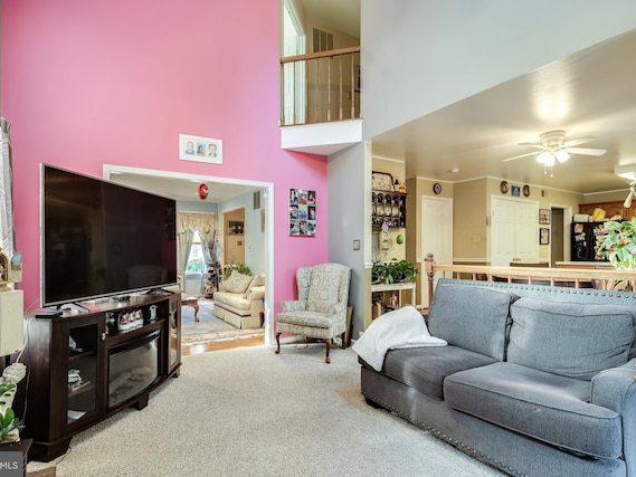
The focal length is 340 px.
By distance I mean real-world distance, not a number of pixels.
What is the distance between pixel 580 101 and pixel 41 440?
4.87m

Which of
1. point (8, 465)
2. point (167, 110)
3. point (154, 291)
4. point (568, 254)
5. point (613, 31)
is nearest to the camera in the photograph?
point (8, 465)

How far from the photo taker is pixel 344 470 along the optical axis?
1882 millimetres

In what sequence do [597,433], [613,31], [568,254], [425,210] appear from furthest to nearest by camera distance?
[568,254], [425,210], [613,31], [597,433]

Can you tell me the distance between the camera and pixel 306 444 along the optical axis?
214 cm

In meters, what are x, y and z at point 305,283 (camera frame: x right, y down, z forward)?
(-0.17, 0.59, 4.54)

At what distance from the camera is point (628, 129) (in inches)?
158

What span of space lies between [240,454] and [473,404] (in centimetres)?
138

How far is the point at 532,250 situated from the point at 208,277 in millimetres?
7623

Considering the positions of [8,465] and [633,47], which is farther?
[633,47]

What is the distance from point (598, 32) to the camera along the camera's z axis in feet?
7.61

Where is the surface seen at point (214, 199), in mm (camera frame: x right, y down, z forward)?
(-2608, -980, 8421)

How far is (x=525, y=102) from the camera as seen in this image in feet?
10.6

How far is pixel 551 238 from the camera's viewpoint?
26.6 feet

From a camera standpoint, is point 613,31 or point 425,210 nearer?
point 613,31

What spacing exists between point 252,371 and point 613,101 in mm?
4289

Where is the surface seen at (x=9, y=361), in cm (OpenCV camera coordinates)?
(-191, 76, 203)

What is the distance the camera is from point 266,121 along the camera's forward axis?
453cm

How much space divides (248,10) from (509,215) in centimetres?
578

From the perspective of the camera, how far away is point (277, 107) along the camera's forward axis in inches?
182

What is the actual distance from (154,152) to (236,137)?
101cm

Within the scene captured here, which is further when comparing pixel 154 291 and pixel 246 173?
pixel 246 173

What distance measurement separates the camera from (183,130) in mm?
3930
